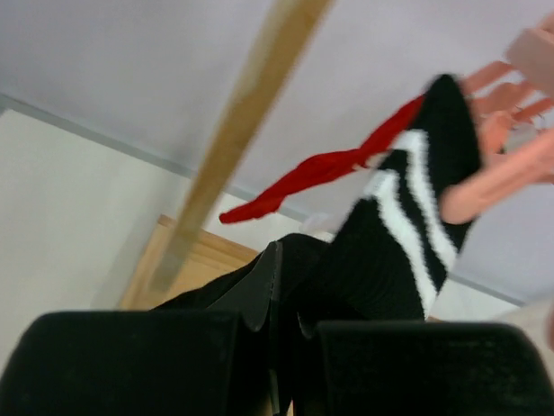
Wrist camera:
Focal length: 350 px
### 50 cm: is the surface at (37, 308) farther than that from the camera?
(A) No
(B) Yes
A

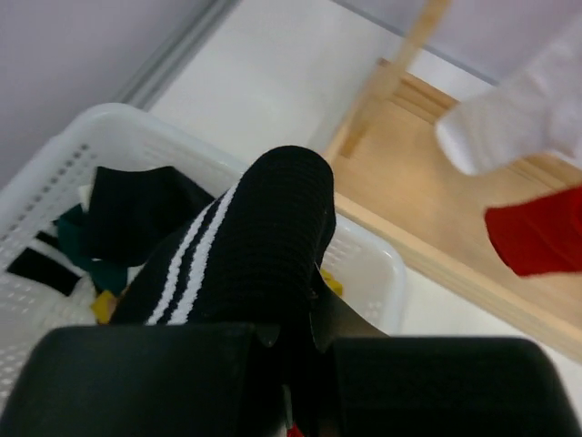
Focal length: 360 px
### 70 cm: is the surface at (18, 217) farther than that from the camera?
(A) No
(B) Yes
A

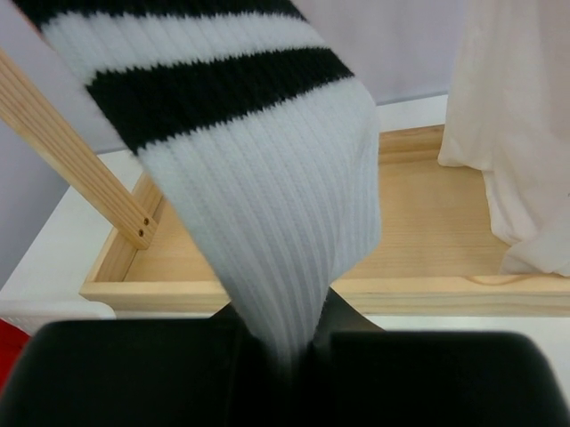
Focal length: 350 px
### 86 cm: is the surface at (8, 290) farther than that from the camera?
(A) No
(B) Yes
A

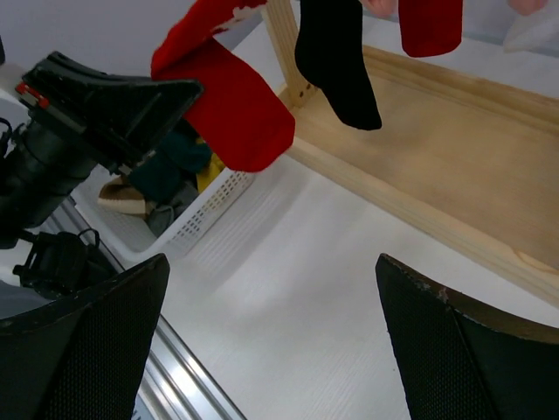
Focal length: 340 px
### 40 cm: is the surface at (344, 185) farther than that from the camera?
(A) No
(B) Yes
B

